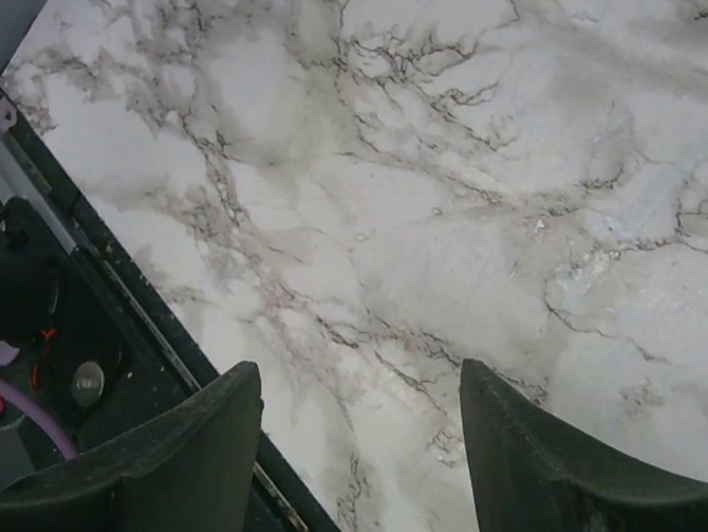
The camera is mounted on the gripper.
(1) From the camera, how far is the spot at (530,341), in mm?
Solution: 246 mm.
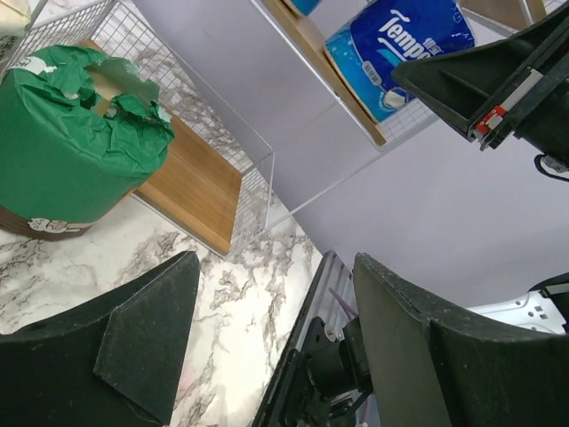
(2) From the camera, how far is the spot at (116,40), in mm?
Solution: 530 mm.
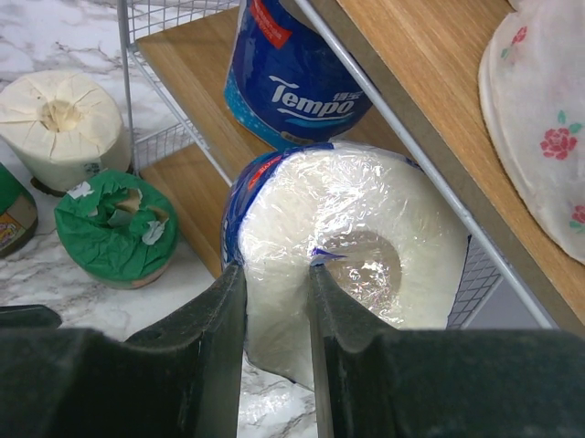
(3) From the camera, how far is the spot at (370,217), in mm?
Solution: 140 mm.
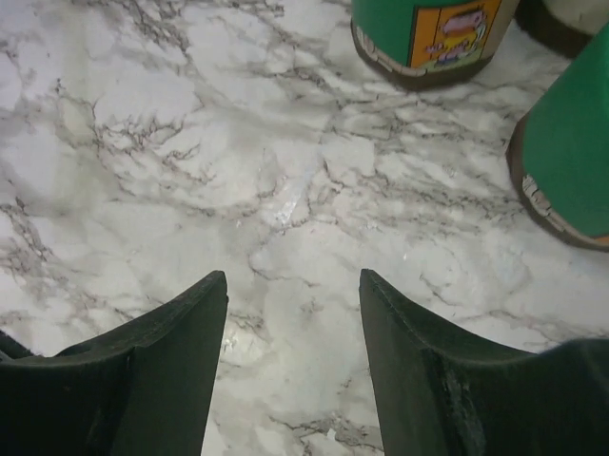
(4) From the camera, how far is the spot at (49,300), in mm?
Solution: 315 mm.
